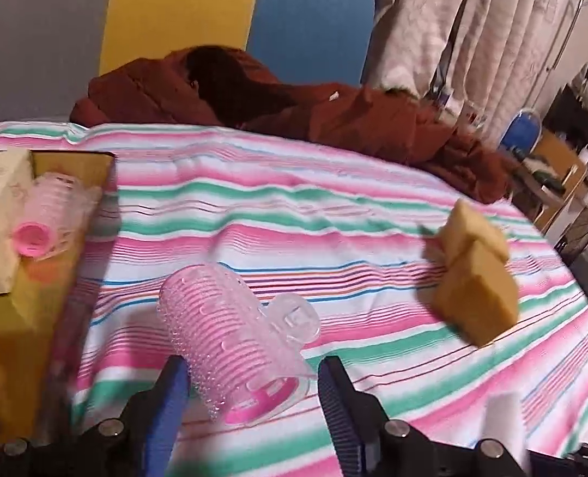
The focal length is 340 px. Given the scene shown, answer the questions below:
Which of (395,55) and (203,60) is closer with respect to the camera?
(203,60)

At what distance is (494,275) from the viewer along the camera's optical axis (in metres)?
0.261

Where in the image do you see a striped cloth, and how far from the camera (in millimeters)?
(315,231), 302 millimeters

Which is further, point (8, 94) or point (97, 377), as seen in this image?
point (8, 94)

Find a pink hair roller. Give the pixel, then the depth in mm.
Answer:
[232,340], 105 mm

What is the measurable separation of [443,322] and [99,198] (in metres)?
0.287

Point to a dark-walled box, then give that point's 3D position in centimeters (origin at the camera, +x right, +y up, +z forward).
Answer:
(69, 330), at (-9.2, -3.7, 11.2)

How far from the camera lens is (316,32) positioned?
82.9 cm

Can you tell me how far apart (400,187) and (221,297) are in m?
0.388

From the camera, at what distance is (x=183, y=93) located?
539 mm

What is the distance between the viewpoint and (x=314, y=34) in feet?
2.720

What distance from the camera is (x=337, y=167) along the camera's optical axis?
423 mm

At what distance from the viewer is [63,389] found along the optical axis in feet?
0.333

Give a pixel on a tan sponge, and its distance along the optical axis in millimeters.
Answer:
[474, 281], 250 millimeters

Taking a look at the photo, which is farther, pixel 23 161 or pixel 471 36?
pixel 471 36

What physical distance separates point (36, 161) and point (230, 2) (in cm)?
76.8

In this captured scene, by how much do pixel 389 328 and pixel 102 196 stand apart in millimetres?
219

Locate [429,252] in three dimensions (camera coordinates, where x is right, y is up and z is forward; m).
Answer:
(0.153, -0.013, 0.354)

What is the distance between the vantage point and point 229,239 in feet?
0.787

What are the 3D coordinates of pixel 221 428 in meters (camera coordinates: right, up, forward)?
(-0.035, -0.096, 0.146)

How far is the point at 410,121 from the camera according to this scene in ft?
1.711
